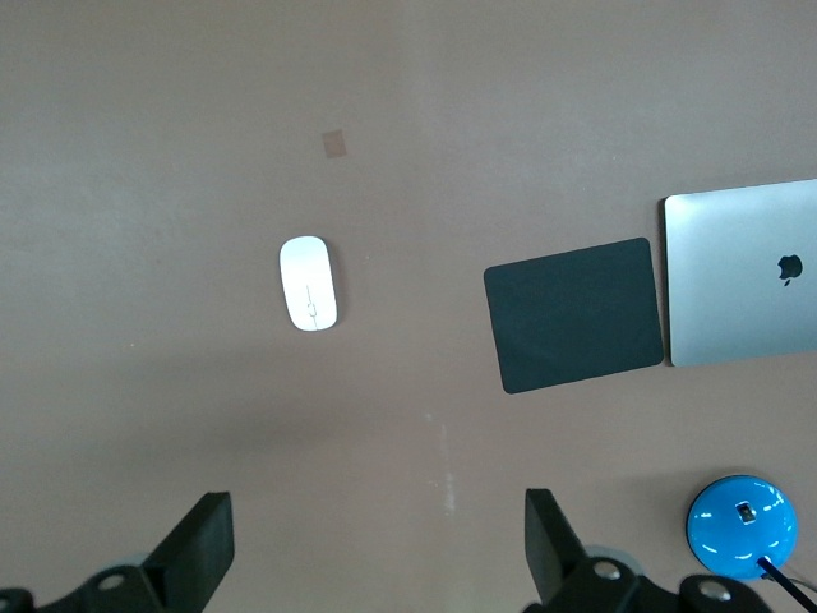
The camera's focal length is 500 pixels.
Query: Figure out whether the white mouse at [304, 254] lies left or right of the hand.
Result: left
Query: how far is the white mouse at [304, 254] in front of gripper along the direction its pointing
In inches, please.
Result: approx. 16.6 inches
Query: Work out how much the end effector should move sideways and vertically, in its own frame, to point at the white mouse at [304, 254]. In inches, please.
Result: left by 4.6 inches, up by 3.6 inches
